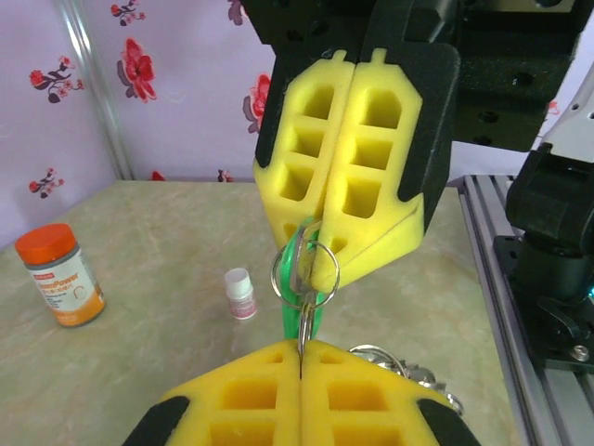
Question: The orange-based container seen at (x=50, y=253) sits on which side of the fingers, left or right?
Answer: Left.

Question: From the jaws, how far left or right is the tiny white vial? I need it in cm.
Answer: 6.5 cm left.

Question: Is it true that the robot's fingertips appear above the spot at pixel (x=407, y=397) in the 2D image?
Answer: Yes.

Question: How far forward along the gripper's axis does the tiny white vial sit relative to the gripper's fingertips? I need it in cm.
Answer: 22.7 cm.

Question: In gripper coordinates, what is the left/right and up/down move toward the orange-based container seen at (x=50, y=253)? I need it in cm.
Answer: 25.4 cm left, 13.2 cm down.

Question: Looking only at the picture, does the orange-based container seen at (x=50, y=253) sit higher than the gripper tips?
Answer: Yes.

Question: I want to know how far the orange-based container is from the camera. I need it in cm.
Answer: 36.4 cm.

